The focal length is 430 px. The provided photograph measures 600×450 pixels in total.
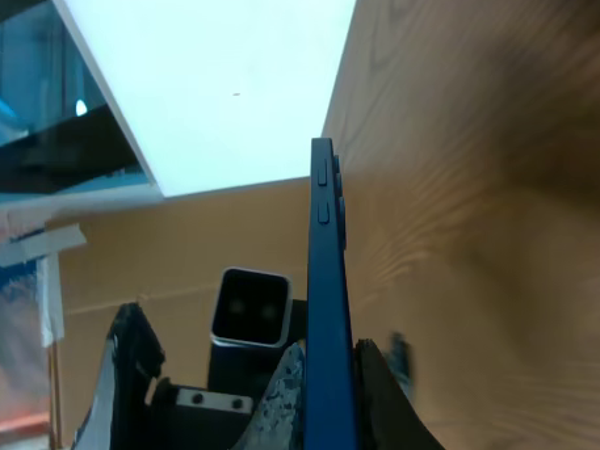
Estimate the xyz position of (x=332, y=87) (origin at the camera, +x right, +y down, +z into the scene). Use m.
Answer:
(0.057, -0.236, 0.726)

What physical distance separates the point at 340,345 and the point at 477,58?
0.32m

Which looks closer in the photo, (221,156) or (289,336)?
(289,336)

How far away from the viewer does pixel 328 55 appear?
25.61 inches

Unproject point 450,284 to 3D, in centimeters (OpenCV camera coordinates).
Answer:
(15.5, 6.0, 42.8)

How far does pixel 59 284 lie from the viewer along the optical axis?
87.6 cm

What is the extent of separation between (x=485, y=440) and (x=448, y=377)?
0.07m

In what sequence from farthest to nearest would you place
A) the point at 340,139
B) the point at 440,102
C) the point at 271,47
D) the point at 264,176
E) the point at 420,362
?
the point at 264,176 > the point at 340,139 > the point at 271,47 > the point at 420,362 > the point at 440,102

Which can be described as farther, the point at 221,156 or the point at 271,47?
the point at 221,156

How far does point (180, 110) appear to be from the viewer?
71.6cm

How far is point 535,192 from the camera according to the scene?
0.942ft

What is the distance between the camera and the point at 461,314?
0.42m

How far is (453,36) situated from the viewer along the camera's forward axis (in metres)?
0.35

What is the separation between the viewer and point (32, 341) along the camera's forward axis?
0.83 m

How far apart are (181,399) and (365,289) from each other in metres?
0.55

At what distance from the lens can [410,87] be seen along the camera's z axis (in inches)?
17.49

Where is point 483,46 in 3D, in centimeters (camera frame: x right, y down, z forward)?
(14.0, -13.6, 31.6)

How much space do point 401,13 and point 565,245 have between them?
298 millimetres

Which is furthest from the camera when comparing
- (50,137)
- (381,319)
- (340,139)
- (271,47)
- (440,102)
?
(50,137)

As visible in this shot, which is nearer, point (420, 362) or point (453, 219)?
point (453, 219)

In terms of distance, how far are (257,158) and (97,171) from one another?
0.35 m

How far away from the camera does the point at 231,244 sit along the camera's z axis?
3.160ft

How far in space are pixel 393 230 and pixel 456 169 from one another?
7.46 inches
